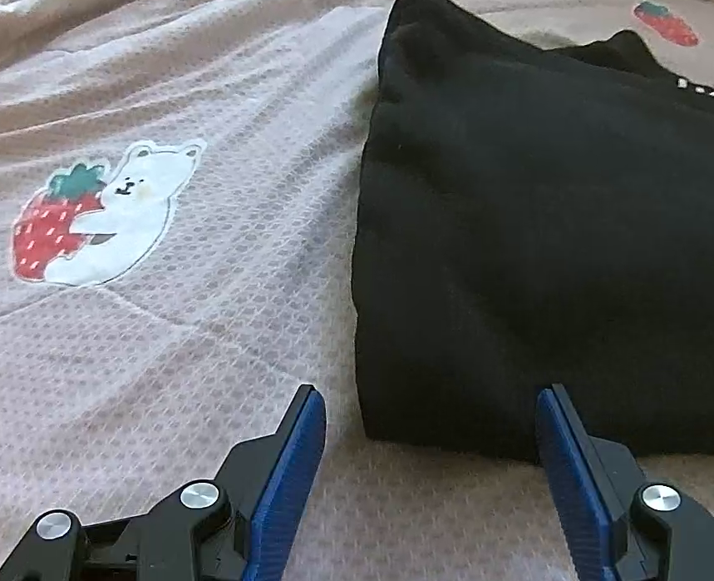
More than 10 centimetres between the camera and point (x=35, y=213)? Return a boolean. true
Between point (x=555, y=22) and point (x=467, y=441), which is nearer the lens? point (x=467, y=441)
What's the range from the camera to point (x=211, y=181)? 21 centimetres
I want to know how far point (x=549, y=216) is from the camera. 15 centimetres
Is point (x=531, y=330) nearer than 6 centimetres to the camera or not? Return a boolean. false
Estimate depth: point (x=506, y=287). 14 centimetres
